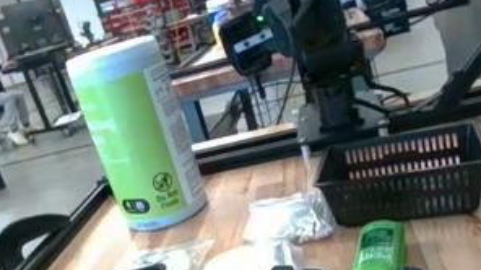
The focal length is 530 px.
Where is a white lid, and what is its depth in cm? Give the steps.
Pixel: (114, 59)
Opposite edges: (69, 74), (158, 49)
Span in the image = sqrt((158 - 69)^2 + (74 - 49)^2) = 92 px
Physical span ≈ 10.3 cm
Distance = focal length * physical span / span in the image = 530 * 10.3 / 92 = 59.3 cm
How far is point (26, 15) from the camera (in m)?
4.38
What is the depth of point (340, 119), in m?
0.73
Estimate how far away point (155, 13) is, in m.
4.36
